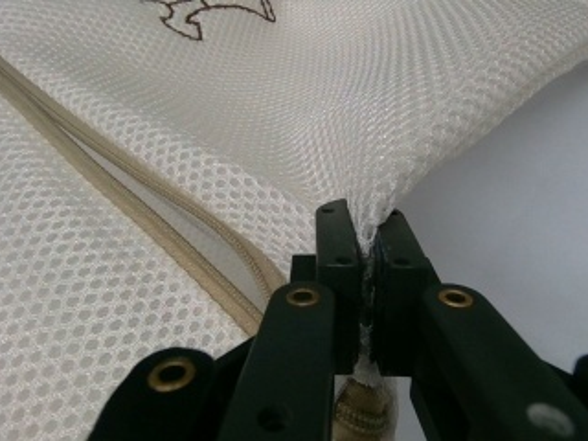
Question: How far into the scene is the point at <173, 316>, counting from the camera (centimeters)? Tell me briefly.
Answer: Along the camera's viewing axis, the point at <173, 316> is 9.8 cm out.

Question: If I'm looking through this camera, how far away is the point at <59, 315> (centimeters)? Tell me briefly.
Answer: From where the picture was taken, the point at <59, 315> is about 10.0 cm away.

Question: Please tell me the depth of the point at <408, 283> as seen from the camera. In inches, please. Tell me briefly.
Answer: The point at <408, 283> appears at a camera distance of 2.9 in.

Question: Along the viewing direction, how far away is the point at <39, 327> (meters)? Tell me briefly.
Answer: Looking through the camera, the point at <39, 327> is about 0.100 m away.

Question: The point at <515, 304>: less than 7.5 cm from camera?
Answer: no

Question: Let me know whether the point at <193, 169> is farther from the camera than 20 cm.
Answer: no

